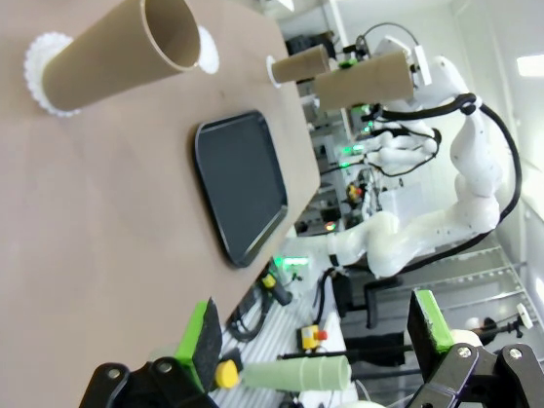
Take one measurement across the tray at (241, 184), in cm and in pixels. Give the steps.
Physical size ≈ 26.1 cm
Edges: (223, 119), (260, 247)
Size in pixels = √((260 − 223)² + (247 − 119)²) = 133 px
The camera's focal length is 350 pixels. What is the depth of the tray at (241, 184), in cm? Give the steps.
Distance = focal length × physical size ÷ size in pixels = 350 × 26.1 ÷ 133 = 68.7 cm
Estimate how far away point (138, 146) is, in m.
0.433
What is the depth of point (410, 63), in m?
0.623
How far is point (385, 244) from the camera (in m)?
1.014
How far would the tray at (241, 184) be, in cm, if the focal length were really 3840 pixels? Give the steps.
Distance = focal length × physical size ÷ size in pixels = 3840 × 26.1 ÷ 133 = 753.6 cm
